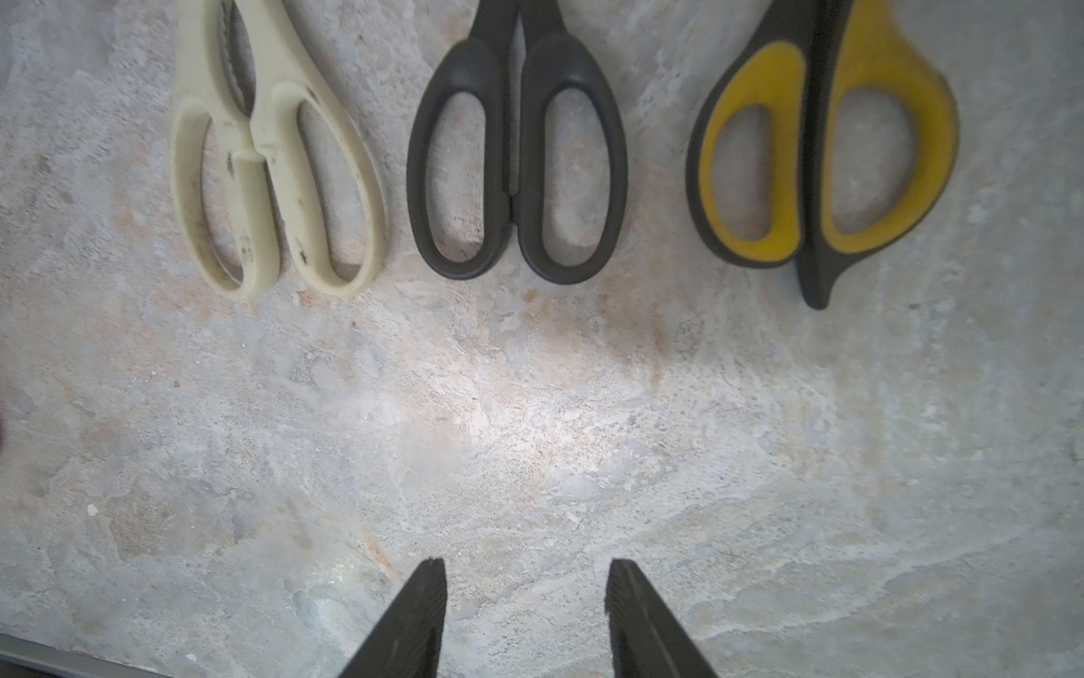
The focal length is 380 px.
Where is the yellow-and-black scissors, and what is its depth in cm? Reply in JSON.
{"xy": [826, 48], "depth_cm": 9.8}
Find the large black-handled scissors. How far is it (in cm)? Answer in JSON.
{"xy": [559, 62], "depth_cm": 11.1}
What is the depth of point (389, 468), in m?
0.176
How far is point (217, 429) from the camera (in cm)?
18.6
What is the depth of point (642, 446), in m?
0.152
